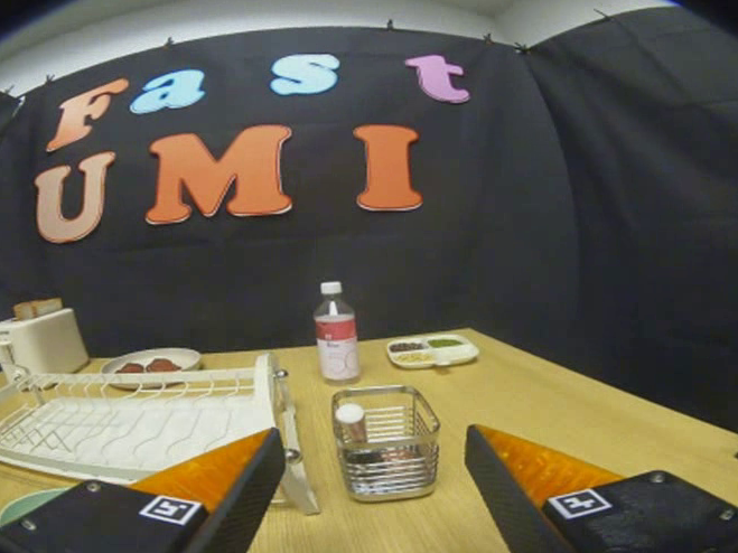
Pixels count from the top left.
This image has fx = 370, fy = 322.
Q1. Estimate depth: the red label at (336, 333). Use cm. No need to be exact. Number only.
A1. 52

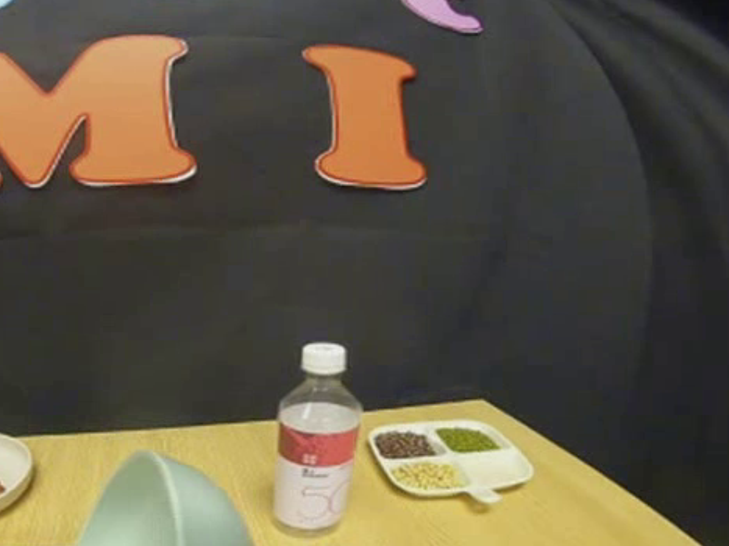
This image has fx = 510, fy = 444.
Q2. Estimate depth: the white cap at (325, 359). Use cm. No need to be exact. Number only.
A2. 34

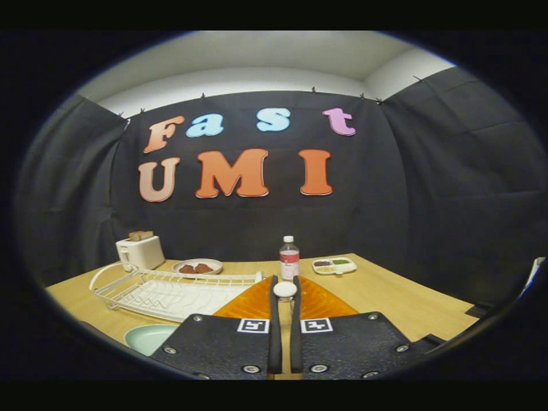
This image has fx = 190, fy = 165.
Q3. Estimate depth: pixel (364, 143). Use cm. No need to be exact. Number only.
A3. 87

